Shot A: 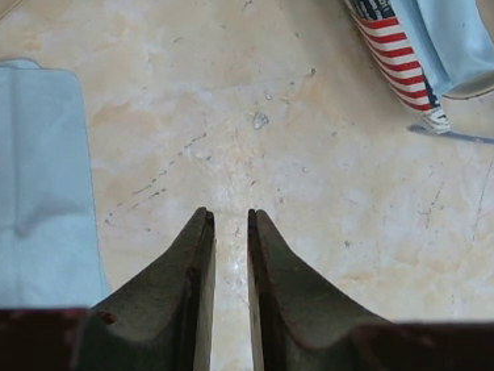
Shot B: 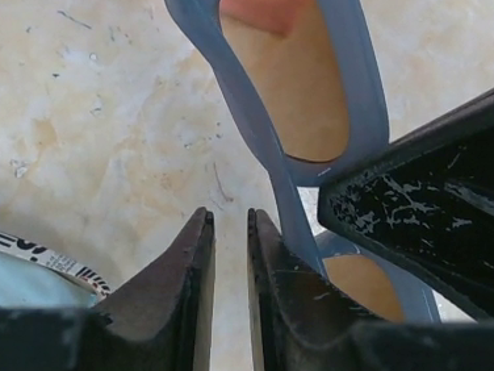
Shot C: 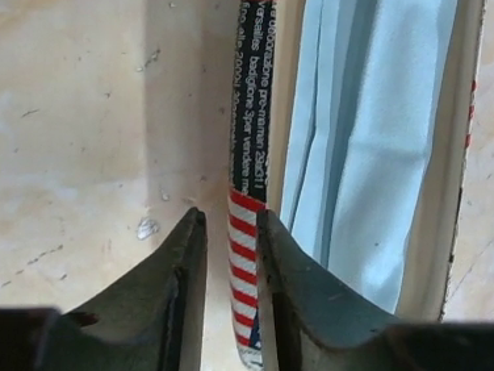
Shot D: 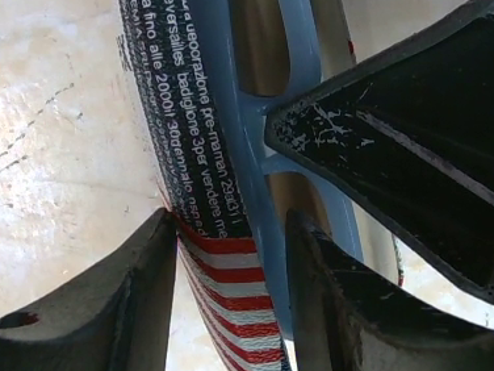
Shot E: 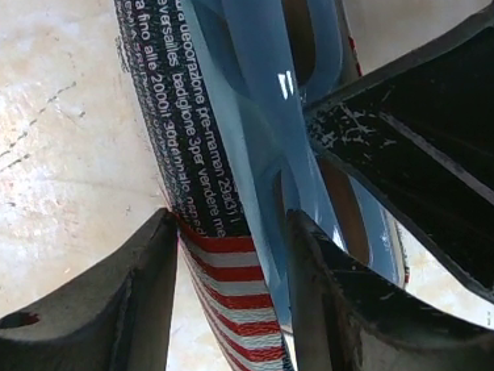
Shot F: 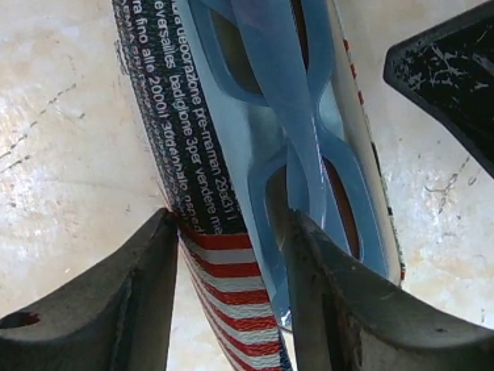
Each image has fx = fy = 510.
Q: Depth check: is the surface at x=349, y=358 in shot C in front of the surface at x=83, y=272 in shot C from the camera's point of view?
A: yes
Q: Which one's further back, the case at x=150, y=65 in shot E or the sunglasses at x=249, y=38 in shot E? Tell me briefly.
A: The sunglasses, I'd say.
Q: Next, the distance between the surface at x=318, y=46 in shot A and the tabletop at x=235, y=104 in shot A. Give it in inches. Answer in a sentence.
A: The distance is about 2.5 inches.
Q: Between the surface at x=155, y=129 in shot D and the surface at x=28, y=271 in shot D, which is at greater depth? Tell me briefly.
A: Looks like the surface at x=28, y=271 in shot D.
